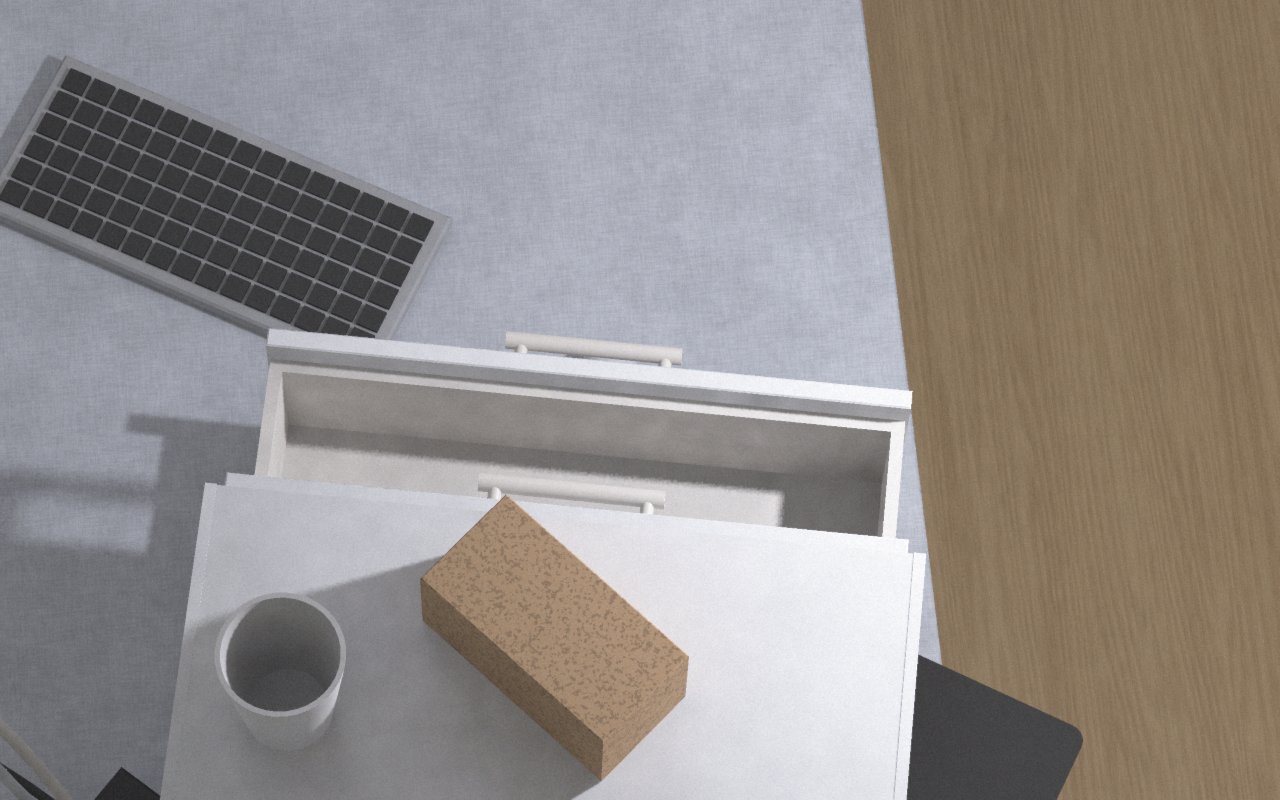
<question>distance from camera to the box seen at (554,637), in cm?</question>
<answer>about 265 cm</answer>
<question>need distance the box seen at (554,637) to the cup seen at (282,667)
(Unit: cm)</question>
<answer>about 17 cm</answer>
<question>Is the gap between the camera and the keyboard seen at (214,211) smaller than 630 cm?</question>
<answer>yes</answer>
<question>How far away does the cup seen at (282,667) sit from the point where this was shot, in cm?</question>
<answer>about 271 cm</answer>
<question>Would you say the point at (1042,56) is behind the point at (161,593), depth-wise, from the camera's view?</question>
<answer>yes</answer>
